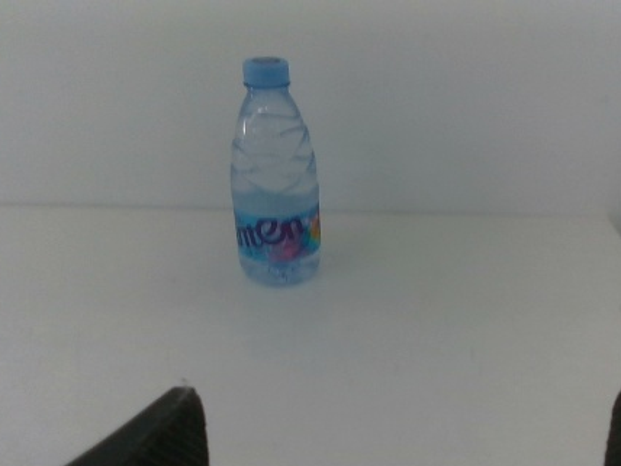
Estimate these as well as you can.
To center on the bottle at column 274, row 179, the arm must translate left.
Relative to the jaws, the side-to-side position of the blue cap at column 264, row 67 is 3.3 in to the left.
In the wrist camera frame, the gripper points at the blue cap at column 264, row 67 by going up.
Moving straight along its axis, the tool tip reaches the level of the blue cap at column 264, row 67 after 14.9 in.
The z-distance from the camera to the bottle at column 274, row 179 is 19.0 in.
